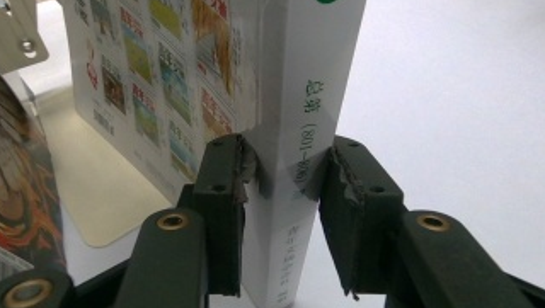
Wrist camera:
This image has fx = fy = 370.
- Compared to the point at (278, 296), how much farther from the lens is the point at (520, 89) in inches?
- 5.1 in.
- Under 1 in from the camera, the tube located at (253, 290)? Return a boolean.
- I don't see a tube.
- Could you estimate how far the white-spined paperback book located at (298, 113) is from the camera in inches?
- 3.4 in.
- Is it more than 9 in from the camera to the tabletop located at (493, 96)? Return a boolean.
- True
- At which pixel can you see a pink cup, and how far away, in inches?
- I'd need a view that shows the pink cup, and this one doesn't.
